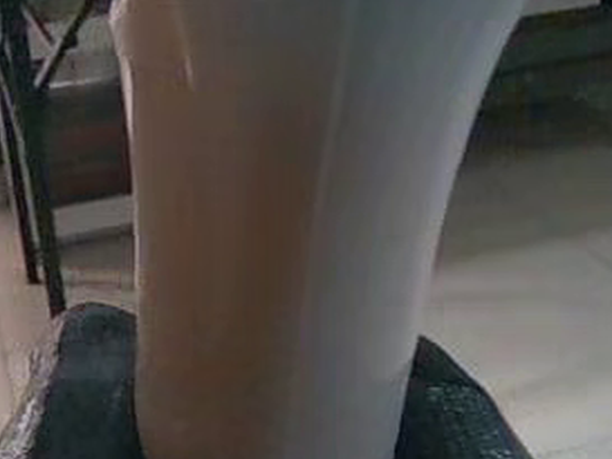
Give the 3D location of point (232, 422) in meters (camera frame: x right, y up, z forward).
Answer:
(-0.005, -0.013, 0.059)

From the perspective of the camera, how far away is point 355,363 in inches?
2.28

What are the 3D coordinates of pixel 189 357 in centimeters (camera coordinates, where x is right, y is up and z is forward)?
(-0.8, -0.8, 5.8)

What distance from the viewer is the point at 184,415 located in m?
0.06

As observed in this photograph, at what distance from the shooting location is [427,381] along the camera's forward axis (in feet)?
0.24

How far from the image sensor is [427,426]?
0.234 ft

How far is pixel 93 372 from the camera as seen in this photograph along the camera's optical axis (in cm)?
6.7

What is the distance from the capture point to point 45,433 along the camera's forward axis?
0.06m

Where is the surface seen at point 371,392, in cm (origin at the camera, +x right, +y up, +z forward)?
(0.4, -1.1, 6.0)

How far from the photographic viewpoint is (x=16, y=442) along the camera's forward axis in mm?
63

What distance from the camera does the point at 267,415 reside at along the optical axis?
5.8 centimetres

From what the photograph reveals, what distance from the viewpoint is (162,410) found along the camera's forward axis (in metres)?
0.06
